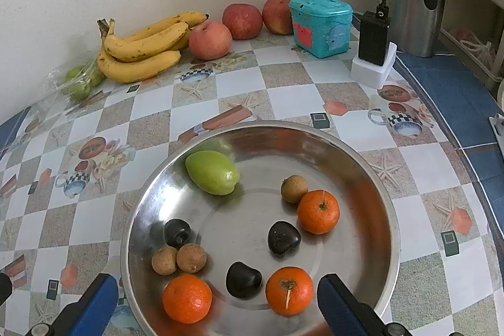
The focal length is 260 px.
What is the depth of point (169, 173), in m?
0.256
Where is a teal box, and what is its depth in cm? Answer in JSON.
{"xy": [320, 25], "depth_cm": 27.8}
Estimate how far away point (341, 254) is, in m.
0.200
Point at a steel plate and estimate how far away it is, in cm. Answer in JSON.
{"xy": [364, 185], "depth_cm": 19.8}
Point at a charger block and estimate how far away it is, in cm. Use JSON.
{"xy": [375, 51], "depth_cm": 24.3}
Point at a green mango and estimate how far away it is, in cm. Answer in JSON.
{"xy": [213, 173], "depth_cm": 23.5}
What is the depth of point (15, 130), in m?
0.515
